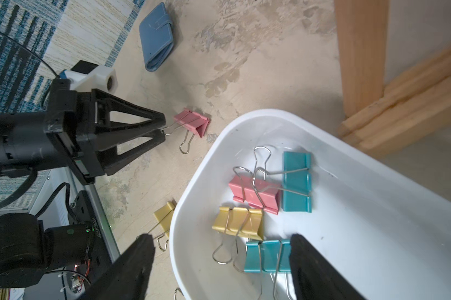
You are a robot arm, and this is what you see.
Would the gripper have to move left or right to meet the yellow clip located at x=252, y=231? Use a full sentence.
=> Compared with the jaws, the yellow clip located at x=252, y=231 is off to the right.
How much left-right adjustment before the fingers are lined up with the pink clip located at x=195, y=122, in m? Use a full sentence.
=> Seen from the wrist camera, the pink clip located at x=195, y=122 is offset from the fingertips by 0.037 metres left.
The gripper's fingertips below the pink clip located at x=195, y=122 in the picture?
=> Yes.
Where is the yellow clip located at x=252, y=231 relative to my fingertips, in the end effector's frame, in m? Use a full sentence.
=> Using the gripper's own axes, the move from the fingertips to the yellow clip located at x=252, y=231 is 0.030 metres right, 0.067 metres down and 0.063 metres forward.
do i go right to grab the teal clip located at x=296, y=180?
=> yes
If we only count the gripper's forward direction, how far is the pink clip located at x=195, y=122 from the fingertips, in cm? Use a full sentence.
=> Along the gripper's pointing direction, the pink clip located at x=195, y=122 lies ahead of the fingertips by 17.9 centimetres.
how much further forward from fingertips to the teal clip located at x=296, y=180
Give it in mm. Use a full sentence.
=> Depth-wise, along the approach, the teal clip located at x=296, y=180 lies in front of the fingers by 74 millimetres.
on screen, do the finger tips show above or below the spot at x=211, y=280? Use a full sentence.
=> The finger tips appear above the spot at x=211, y=280 in the shot.
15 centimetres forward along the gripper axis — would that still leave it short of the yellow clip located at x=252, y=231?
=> no
